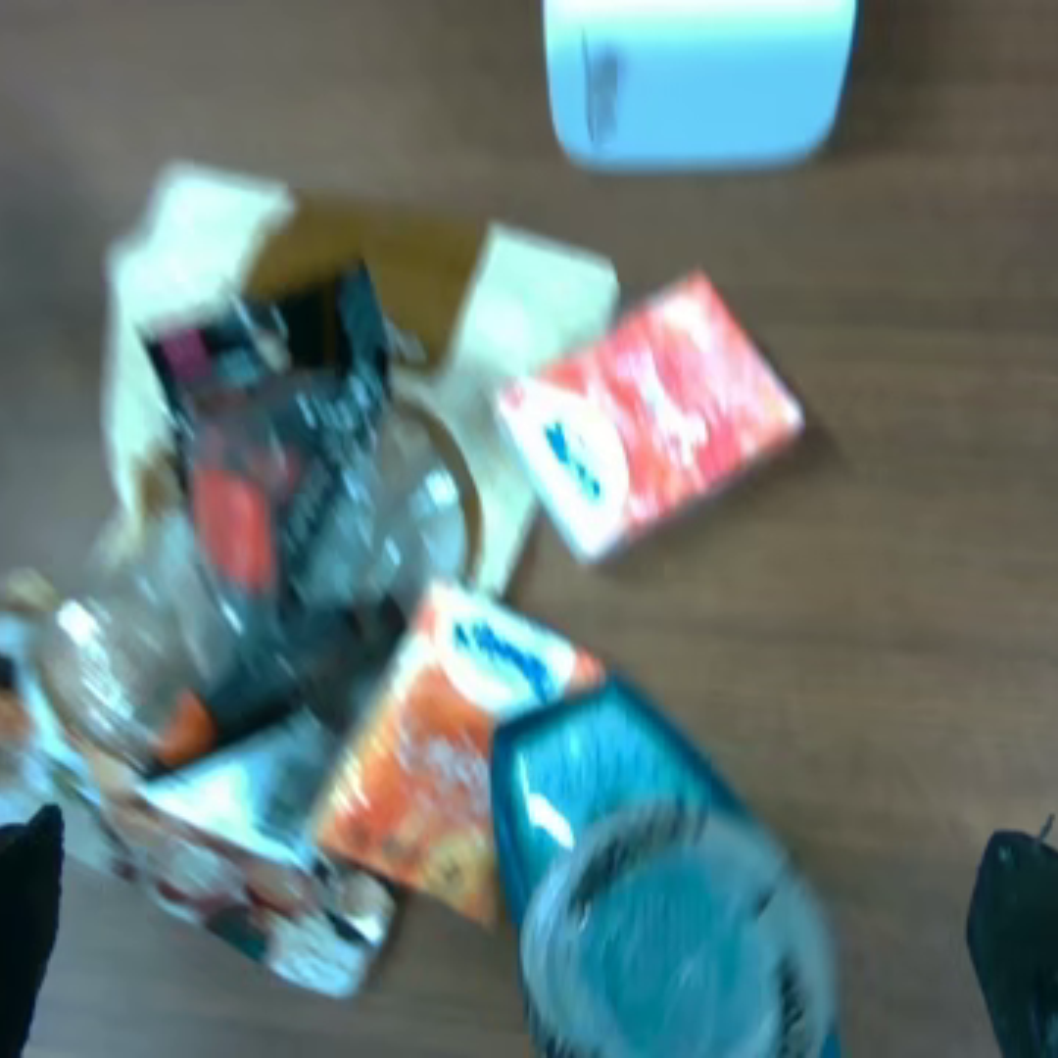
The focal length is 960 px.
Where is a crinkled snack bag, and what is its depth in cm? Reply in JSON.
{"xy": [486, 665], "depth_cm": 24.1}
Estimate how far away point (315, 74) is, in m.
0.356
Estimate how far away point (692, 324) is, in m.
0.272
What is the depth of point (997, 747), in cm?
25.6
